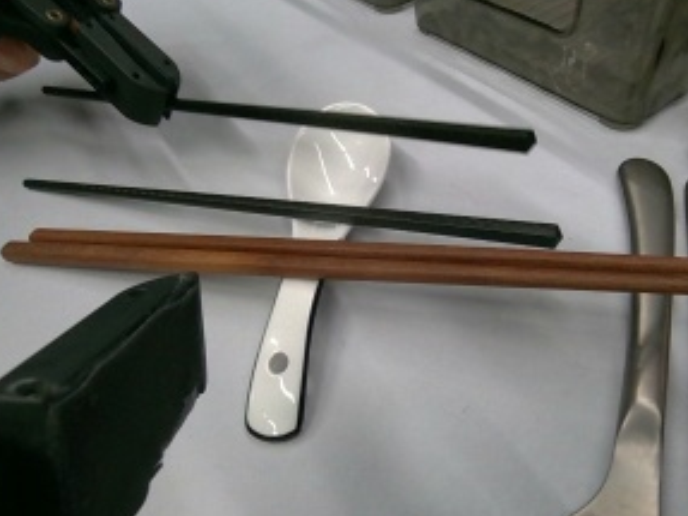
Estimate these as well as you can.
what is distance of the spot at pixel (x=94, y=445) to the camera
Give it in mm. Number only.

62

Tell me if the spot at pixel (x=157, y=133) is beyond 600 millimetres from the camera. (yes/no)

no

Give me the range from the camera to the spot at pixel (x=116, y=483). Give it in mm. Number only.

66

